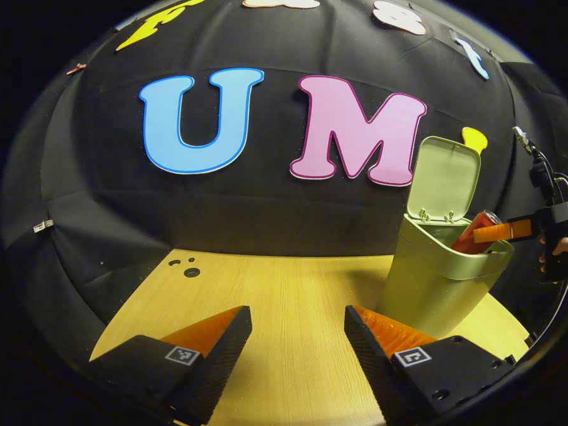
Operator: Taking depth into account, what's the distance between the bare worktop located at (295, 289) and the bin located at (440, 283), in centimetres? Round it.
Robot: 37 centimetres
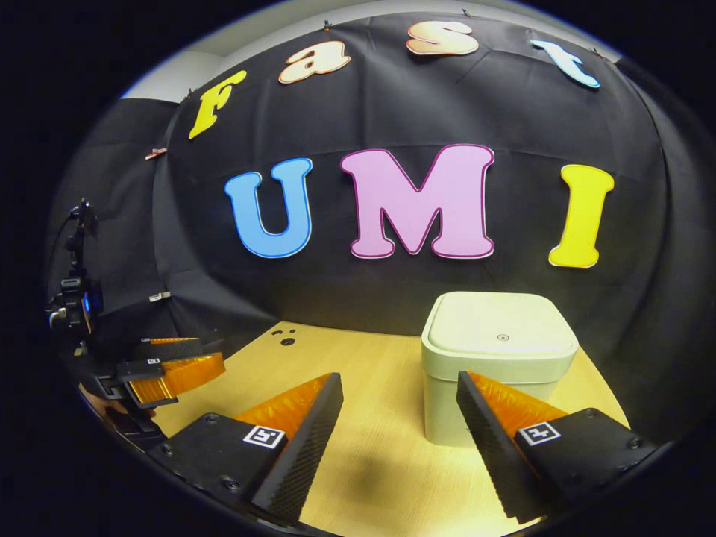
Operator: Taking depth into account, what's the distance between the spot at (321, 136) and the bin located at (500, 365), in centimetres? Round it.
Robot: 64 centimetres
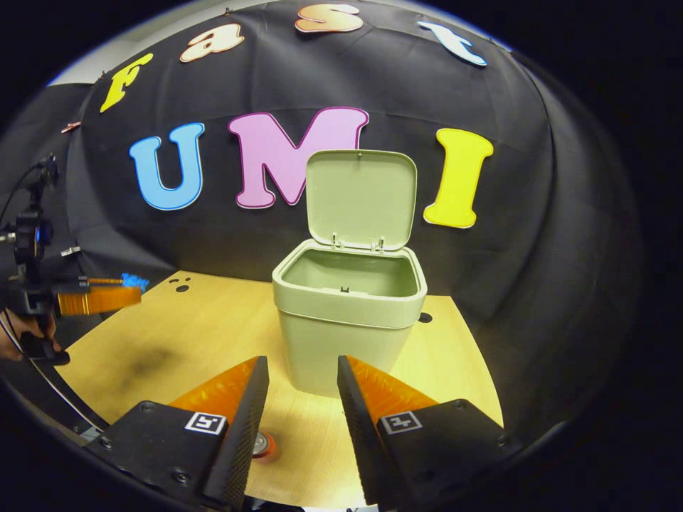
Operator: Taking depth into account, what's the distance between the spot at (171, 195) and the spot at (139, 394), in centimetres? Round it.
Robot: 65 centimetres
